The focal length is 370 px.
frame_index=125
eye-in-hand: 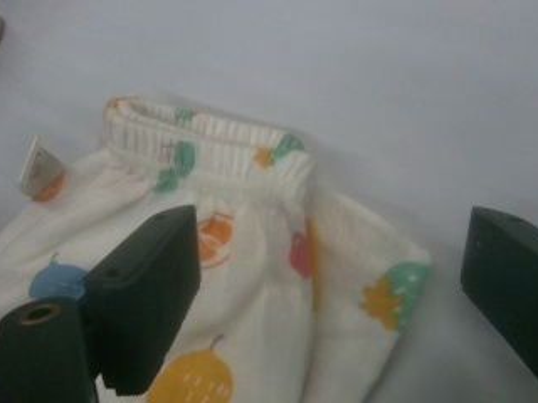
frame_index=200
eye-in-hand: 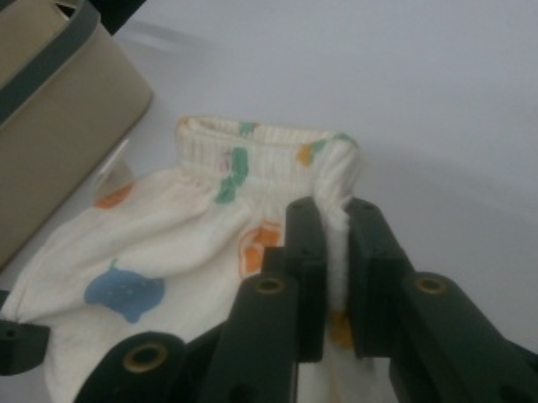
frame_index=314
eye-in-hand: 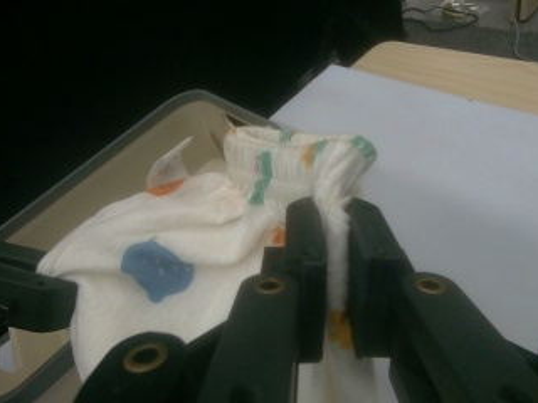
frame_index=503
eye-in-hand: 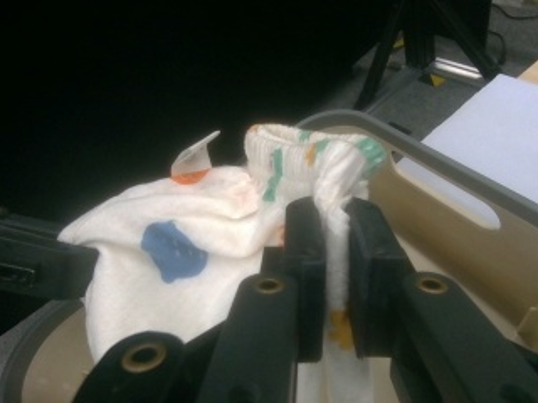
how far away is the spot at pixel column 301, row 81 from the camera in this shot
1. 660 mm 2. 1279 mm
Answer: 2
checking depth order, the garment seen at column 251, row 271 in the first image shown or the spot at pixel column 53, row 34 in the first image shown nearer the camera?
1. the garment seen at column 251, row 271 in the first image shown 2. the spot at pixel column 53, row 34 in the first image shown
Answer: 1
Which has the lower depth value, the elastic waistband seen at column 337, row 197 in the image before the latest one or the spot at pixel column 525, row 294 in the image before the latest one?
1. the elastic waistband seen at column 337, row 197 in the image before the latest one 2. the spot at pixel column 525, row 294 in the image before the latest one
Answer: 1
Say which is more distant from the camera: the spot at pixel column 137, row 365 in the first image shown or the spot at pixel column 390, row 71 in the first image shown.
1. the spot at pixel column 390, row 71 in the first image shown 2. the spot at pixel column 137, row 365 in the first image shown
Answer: 1
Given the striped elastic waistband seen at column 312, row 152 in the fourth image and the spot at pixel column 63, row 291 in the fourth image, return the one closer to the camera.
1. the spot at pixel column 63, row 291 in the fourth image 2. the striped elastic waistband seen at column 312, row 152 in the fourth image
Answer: 2
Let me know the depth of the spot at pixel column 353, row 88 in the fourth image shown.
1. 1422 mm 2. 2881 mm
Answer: 1
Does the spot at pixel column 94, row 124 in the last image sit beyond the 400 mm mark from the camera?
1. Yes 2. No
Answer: 1
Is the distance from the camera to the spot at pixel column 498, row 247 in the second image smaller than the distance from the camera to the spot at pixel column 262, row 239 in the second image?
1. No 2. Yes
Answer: 1
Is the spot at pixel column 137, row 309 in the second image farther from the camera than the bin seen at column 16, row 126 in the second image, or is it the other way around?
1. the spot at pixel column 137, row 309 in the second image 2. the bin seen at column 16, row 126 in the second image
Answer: 2
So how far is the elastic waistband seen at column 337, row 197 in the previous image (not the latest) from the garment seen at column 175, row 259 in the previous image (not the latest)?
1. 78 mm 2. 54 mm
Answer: 1
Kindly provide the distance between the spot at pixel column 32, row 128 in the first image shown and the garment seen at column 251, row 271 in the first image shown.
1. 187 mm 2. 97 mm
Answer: 1
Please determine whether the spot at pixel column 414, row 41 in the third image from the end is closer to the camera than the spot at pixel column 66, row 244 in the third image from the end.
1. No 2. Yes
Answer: 1
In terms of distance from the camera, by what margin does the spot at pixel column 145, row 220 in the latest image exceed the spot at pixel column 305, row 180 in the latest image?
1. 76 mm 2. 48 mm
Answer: 2
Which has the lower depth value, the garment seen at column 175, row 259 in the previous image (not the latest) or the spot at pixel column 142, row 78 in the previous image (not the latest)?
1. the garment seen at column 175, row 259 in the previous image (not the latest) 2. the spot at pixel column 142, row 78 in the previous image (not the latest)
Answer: 1
